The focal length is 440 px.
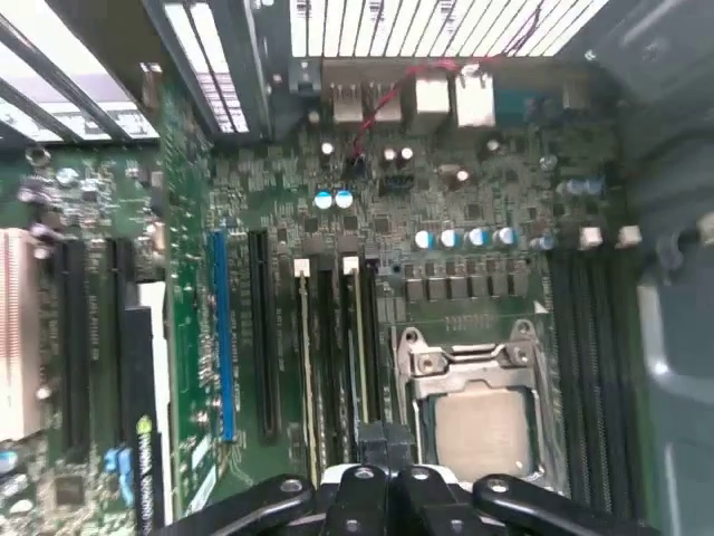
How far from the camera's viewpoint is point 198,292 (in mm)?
159

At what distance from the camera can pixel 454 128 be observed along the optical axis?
7.64 inches

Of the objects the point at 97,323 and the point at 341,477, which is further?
the point at 97,323

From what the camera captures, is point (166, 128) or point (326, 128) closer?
point (166, 128)

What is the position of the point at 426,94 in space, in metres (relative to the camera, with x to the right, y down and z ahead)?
(0.031, -0.077, 0.189)

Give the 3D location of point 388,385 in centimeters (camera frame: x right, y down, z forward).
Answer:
(1.6, 5.2, 20.6)

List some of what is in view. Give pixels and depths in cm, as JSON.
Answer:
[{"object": "CPU socket", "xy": [483, 429], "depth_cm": 20.3}]

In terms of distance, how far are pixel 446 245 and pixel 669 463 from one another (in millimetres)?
152

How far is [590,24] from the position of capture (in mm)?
166

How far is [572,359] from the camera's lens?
0.710 feet

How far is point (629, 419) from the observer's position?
0.710ft

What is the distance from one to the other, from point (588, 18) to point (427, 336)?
0.143 m

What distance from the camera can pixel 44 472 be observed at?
188mm

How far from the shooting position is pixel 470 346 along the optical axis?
0.681ft

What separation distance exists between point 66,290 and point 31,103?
7.6 centimetres

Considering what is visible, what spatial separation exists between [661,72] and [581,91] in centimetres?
4.2

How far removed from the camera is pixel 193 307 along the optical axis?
0.153m
